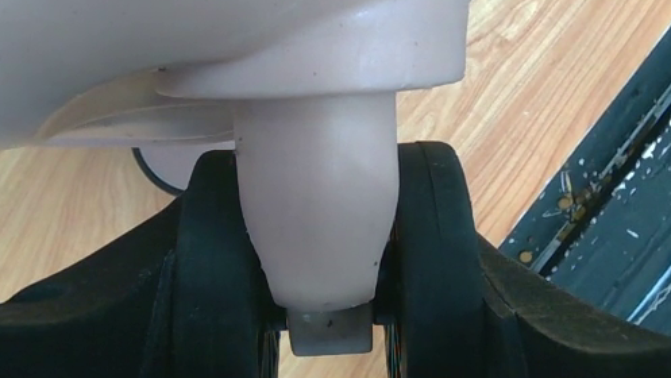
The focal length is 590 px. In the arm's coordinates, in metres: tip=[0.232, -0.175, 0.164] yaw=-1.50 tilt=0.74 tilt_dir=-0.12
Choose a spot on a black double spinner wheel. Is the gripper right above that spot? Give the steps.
Black double spinner wheel: at (430, 277)
Going straight down, the gripper lands at: (342, 206)
Gap right in the picture ~ 0.003 m
Gap up in the picture ~ 0.008 m, ignoring height (the point only appears below the landing spot because of the viewpoint)
Picture right, in the arm's axes = (cos(yaw), sin(yaw)) = (cos(-1.50), sin(-1.50)) = (0.071, -0.997)
Picture up, in the arm's axes = (-sin(yaw), cos(yaw)) = (0.997, 0.071)
Move = gap right * picture right + gap up * picture up = 0.003 * (0.071, -0.997) + 0.008 * (0.997, 0.071) = (0.008, -0.002) m
Goal = tip + move = (0.232, -0.175) + (0.008, -0.002) = (0.240, -0.177) m
Distance to move = sqrt(0.008**2 + (-0.002)**2) = 0.008 m
Lined up (within 0.02 m)? 0.008 < 0.02, so yes
